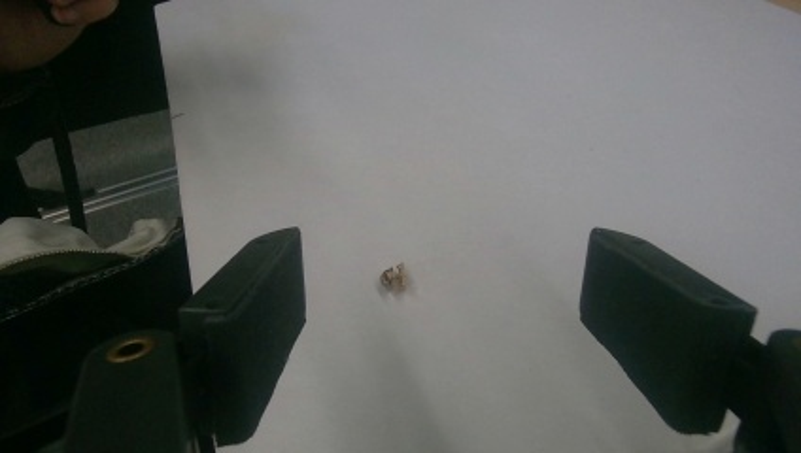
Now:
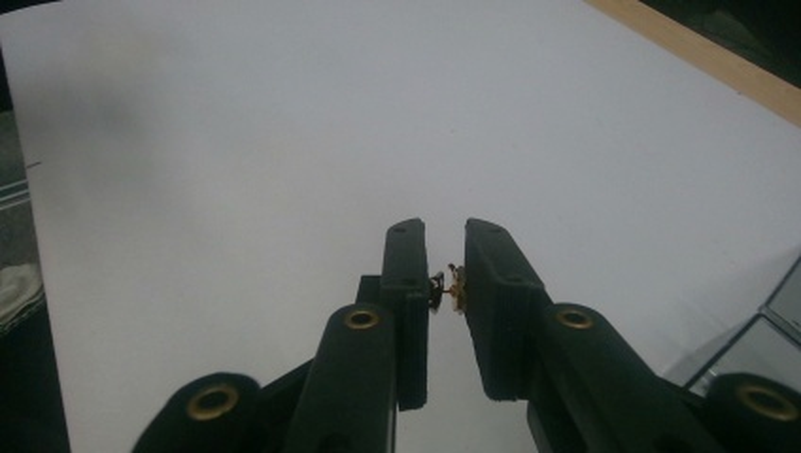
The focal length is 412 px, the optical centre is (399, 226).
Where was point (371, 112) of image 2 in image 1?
[485, 79]
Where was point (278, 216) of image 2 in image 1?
[395, 165]
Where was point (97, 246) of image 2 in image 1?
[227, 182]
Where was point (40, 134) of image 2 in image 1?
[184, 92]
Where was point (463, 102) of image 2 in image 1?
[583, 73]
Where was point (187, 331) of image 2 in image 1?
[307, 260]
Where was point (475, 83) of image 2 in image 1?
[594, 56]
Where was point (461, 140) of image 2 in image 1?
[583, 106]
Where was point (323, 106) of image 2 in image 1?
[437, 74]
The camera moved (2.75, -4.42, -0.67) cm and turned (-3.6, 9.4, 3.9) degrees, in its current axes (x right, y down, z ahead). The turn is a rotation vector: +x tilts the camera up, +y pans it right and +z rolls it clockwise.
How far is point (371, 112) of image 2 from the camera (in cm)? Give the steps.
Same point in image 1: (485, 79)
Lens distortion: small
Corrected for the turn = (485, 79) rotated by (3.6, -9.4, -3.9) degrees = (406, 49)
Shift in y = 49 - 112 = -63 px
Pixels from centre = 49 - 226 = -177 px
Depth = (focal length * move down - pixels from centre * move ahead) / shift = (412 * (-4.42) - (-177) * (-0.67)) / (-63) = (-1821.04 - 118.59) / (-63) = -1939.63 / (-63) = 30.8 cm
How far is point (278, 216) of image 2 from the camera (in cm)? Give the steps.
Same point in image 1: (395, 165)
Lens distortion: small
Corrected for the turn = (395, 165) rotated by (3.6, -9.4, -3.9) degrees = (321, 140)
Shift in y = 140 - 216 = -76 px
Pixels from centre = 140 - 226 = -86 px
Depth = (focal length * move down - pixels from centre * move ahead) / shift = (412 * (-4.42) - (-86) * (-0.67)) / (-76) = (-1821.04 - 57.62) / (-76) = -1878.66 / (-76) = 24.7 cm
